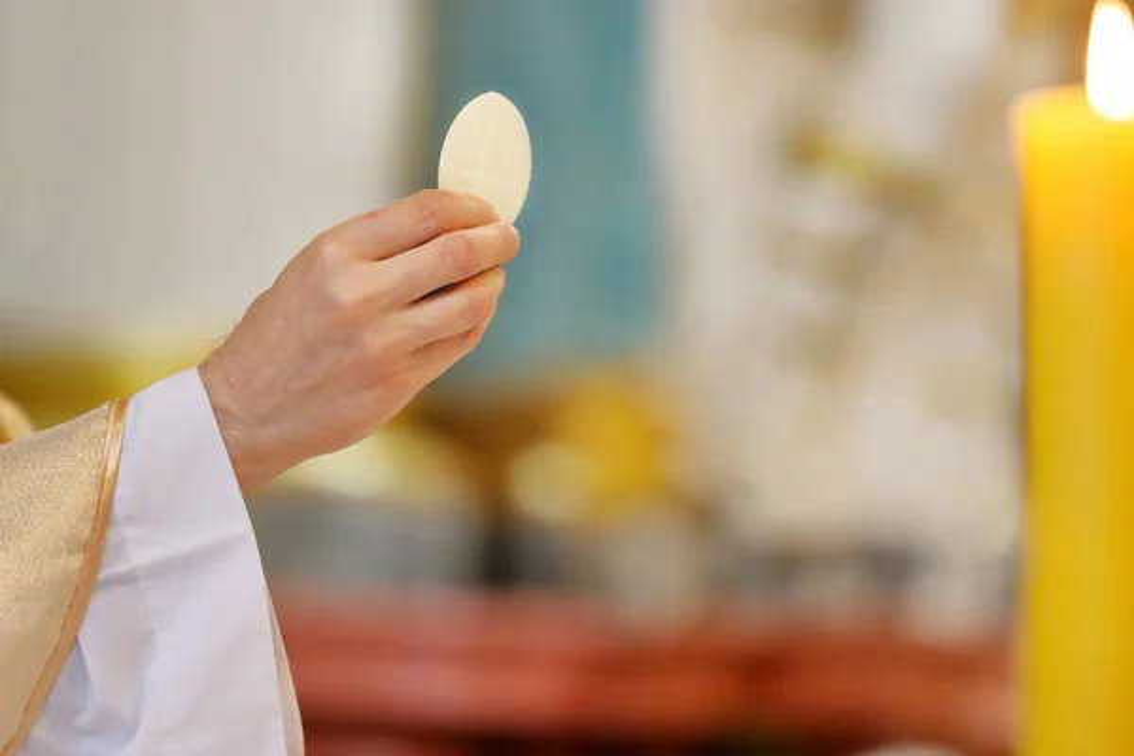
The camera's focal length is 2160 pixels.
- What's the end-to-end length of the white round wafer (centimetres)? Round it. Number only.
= 6
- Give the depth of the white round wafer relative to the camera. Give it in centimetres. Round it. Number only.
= 106
